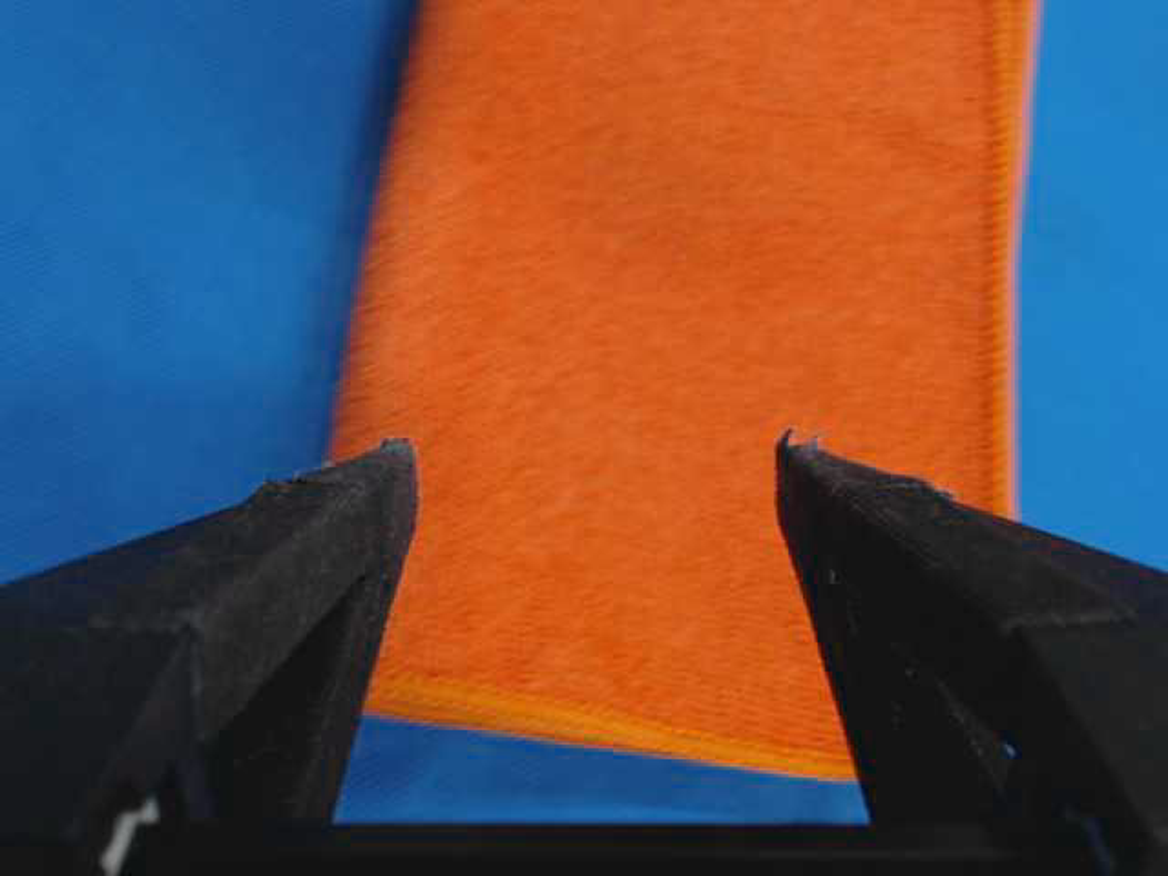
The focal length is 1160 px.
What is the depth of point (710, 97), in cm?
24.7
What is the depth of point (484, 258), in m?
0.23
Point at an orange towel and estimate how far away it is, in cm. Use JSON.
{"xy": [683, 229], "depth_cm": 23.9}
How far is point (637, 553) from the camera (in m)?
0.22
